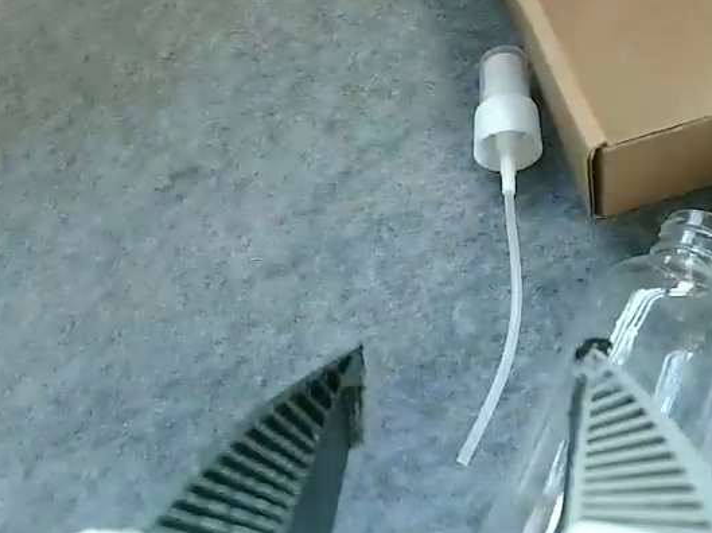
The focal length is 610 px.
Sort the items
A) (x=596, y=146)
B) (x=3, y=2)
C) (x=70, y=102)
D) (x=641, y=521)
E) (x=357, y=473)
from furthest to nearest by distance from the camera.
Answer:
(x=3, y=2)
(x=70, y=102)
(x=357, y=473)
(x=596, y=146)
(x=641, y=521)

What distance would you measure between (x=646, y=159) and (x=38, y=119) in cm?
29.5

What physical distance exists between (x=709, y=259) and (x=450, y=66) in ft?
0.417

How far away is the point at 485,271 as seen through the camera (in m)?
0.203

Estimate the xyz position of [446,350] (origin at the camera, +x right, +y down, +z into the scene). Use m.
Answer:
(0.030, 0.028, 0.197)

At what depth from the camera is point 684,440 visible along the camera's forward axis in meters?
0.091

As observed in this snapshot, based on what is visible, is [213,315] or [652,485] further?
[213,315]

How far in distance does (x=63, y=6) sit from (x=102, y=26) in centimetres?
4.2

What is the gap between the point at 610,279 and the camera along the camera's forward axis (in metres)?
0.181

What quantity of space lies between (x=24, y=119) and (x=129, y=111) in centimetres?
7.0

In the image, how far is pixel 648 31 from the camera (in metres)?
0.215

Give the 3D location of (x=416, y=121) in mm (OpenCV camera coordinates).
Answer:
(24, -56, 237)

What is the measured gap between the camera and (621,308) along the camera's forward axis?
17.3cm

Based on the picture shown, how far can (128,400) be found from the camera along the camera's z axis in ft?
0.772

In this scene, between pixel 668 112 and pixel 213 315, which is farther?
pixel 213 315

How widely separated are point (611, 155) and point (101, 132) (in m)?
0.240

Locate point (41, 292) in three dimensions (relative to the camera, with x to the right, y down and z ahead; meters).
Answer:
(-0.139, 0.012, 0.275)

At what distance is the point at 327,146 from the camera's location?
248mm

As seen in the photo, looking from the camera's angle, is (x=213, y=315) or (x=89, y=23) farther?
(x=89, y=23)

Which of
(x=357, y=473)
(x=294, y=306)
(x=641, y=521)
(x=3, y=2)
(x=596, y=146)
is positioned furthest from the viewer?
(x=3, y=2)

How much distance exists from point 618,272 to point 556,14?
112 mm

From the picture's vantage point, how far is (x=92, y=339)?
253mm

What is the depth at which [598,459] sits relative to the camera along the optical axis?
90mm
